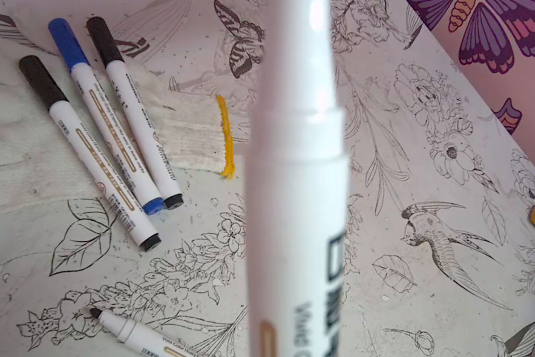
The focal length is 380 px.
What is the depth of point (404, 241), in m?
0.370
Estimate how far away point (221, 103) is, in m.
0.314
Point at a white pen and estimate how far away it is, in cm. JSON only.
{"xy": [120, 198], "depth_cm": 23.6}
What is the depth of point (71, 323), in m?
0.211
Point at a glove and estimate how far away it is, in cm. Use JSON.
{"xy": [25, 169], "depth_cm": 22.7}
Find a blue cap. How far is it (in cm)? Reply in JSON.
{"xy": [59, 28], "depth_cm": 25.6}
